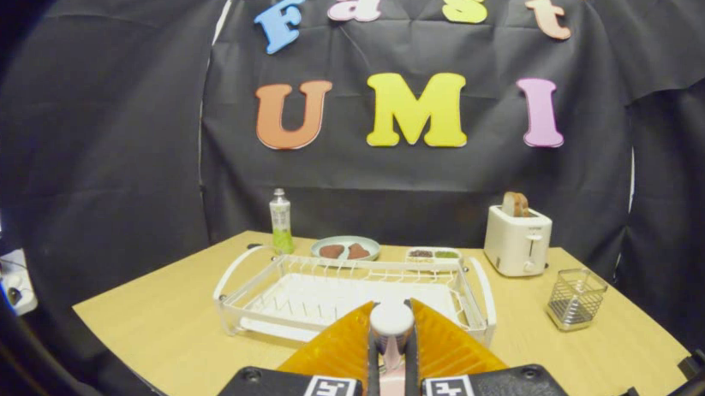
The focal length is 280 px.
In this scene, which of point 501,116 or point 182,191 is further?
point 182,191

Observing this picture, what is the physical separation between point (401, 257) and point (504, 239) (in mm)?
299

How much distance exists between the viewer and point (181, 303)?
449 millimetres

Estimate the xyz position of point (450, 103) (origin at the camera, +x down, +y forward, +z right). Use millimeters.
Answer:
(-387, 876, 335)

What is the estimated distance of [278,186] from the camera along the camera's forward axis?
1012mm

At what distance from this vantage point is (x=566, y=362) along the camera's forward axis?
0.229m

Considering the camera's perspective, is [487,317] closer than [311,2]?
Yes

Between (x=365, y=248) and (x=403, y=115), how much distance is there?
533 millimetres

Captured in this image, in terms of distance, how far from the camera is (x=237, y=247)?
84.2 cm

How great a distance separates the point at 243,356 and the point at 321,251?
18.63 inches

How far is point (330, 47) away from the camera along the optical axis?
931 mm

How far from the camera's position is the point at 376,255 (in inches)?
29.43

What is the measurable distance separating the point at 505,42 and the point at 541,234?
87.5cm

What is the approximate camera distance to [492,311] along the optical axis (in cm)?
29.6

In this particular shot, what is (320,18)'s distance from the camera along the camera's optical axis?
3.015 ft

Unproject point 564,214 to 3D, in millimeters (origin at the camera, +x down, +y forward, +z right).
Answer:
(74, 796, 775)

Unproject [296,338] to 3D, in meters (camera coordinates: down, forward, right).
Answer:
(0.242, 0.361, -0.093)

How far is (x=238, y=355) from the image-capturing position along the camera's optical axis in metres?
0.323

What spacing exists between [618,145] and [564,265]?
651 millimetres

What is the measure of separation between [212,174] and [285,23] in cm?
80.6
